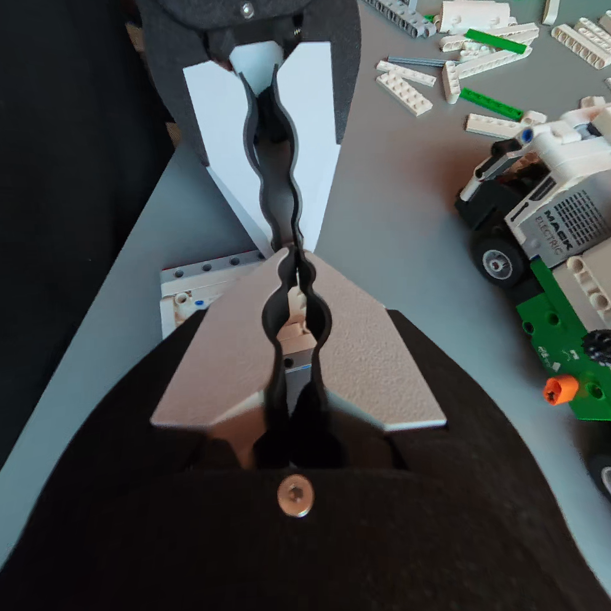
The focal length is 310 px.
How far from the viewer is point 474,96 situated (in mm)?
228

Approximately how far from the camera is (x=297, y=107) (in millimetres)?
130

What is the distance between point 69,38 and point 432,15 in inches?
11.50

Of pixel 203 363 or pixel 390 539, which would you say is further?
pixel 203 363

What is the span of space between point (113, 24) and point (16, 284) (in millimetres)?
160

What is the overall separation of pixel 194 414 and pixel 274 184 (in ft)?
0.563

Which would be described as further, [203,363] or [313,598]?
[203,363]

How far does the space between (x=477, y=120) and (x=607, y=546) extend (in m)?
0.252

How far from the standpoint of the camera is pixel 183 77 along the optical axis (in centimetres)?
12.5

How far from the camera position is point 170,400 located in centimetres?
7.0

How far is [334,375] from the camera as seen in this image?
7.6cm

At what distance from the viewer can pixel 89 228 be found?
0.541 ft

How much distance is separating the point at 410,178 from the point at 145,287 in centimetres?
18.5

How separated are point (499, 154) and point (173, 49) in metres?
0.149

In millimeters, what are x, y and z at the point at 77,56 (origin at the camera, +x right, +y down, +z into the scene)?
(-115, -126, 144)

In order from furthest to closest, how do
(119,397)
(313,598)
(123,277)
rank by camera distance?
(123,277)
(119,397)
(313,598)

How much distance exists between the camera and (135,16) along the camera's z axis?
0.228m

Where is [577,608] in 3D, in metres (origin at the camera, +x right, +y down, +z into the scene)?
(0.036, 0.040, 0.045)

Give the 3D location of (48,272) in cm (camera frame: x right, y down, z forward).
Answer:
(-12.6, -1.7, 14.8)

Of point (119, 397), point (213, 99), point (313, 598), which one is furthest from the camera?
point (213, 99)

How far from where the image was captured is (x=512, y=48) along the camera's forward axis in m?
0.235

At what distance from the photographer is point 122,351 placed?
16.6 cm
